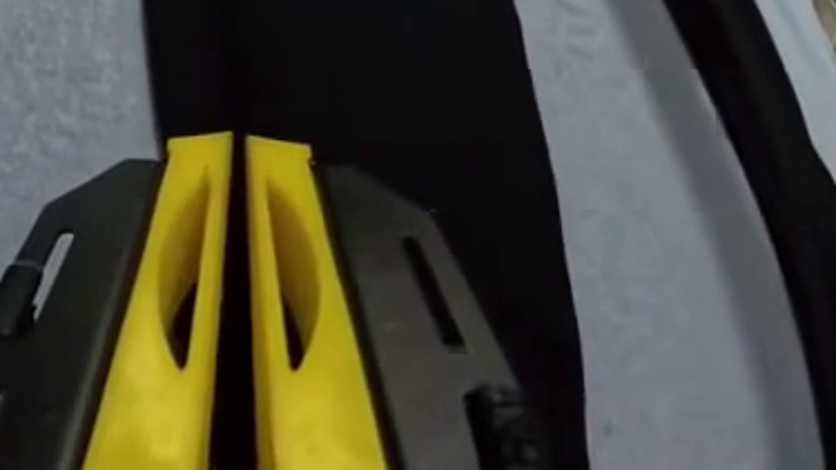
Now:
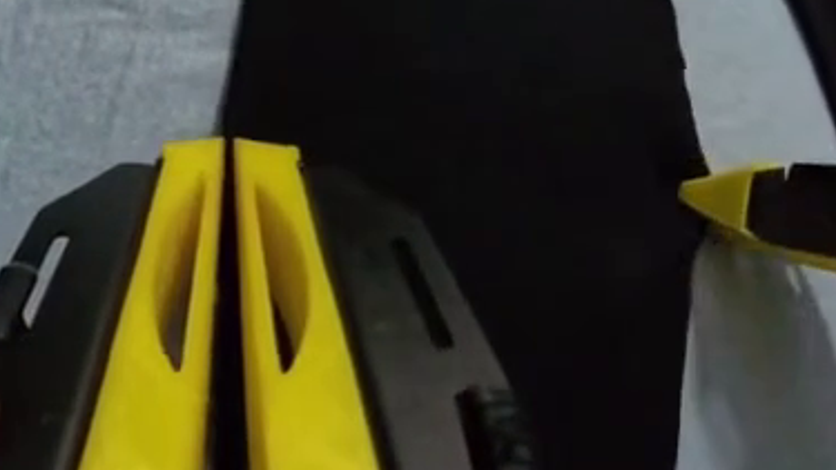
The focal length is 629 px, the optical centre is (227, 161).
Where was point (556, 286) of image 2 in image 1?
[408, 9]
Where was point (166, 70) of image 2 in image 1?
out of view
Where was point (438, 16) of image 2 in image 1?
out of view
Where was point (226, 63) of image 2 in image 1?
out of view
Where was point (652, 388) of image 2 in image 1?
[508, 99]
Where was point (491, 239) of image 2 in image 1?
out of view
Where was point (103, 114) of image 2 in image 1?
out of view
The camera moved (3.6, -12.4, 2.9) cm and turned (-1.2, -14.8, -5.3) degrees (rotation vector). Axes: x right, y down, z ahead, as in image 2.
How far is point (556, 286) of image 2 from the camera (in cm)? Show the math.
In image 1: (408, 9)
Lens distortion: too large to triangulate
Estimated depth: about 24.2 cm
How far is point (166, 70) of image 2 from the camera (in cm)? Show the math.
In image 1: out of view, so can't triangulate
Estimated depth: about 25.1 cm
